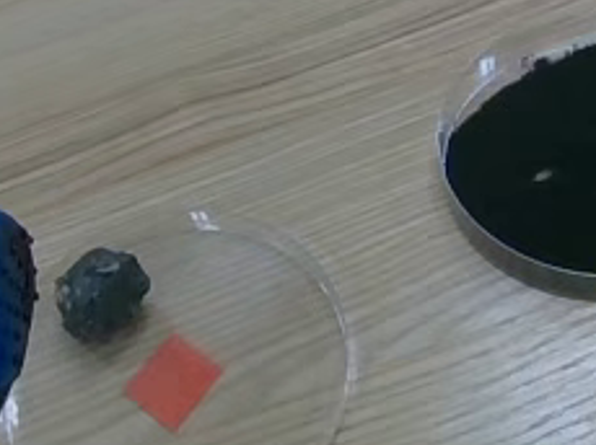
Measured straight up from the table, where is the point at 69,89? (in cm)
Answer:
0.0
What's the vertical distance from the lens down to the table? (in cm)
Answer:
23.4
